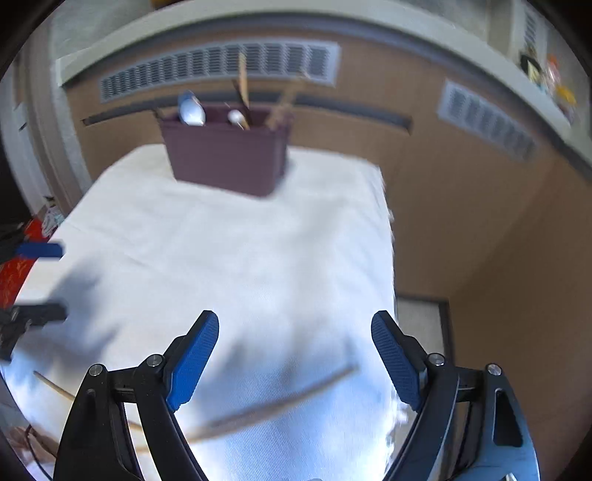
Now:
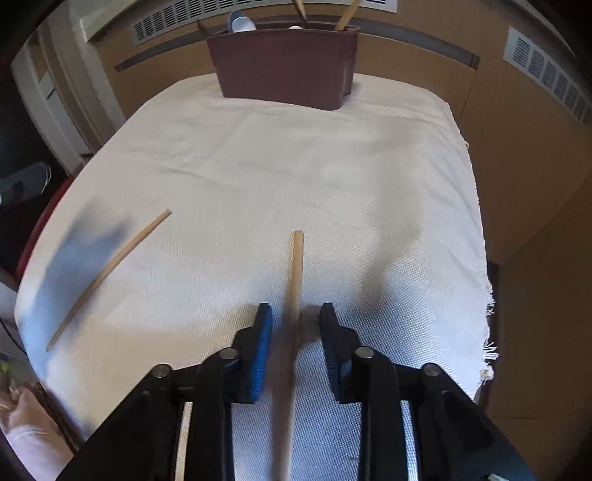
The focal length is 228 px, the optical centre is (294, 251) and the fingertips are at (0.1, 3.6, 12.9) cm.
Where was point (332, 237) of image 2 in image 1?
[256, 327]
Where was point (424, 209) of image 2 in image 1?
[333, 299]
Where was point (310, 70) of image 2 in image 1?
[247, 164]
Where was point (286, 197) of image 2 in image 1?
[223, 293]
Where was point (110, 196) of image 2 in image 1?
[79, 278]
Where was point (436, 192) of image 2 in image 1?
[346, 281]
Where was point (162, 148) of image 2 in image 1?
[124, 234]
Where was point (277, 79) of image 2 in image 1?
[219, 170]
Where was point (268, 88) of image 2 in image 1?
[212, 177]
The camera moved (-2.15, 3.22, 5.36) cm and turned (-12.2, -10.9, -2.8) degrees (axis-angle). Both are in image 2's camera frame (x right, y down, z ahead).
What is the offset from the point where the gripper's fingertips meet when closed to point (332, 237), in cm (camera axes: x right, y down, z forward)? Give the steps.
Match in image 1: (256, 327)
Lens distortion: too large to triangulate
Depth ≈ 14.7 cm
Right of the camera = (x - centre x) × depth / focal length = (332 - 294) × 14.7 / 228 = 2.5 cm
Down from the camera = (y - centre y) × depth / focal length = (237 - 251) × 14.7 / 228 = -0.9 cm
Offset = (right, down, depth) - fingertips = (2.5, -0.9, 14.7) - (0.1, 3.6, 12.9) = (2.4, -4.5, 1.8) cm
Would closing now pinch that exact spot? no
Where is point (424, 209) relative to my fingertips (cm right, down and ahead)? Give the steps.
Match in image 1: (333, 299)
Lens distortion: too large to triangulate
Depth ≈ 14.6 cm
Right of the camera ≈ 9.5 cm
Down from the camera ≈ -3.1 cm
Offset = (right, down, depth) - fingertips = (9.5, -3.1, 14.6) - (0.1, 3.6, 12.9) = (9.4, -6.7, 1.7) cm
Would closing now pinch that exact spot? no
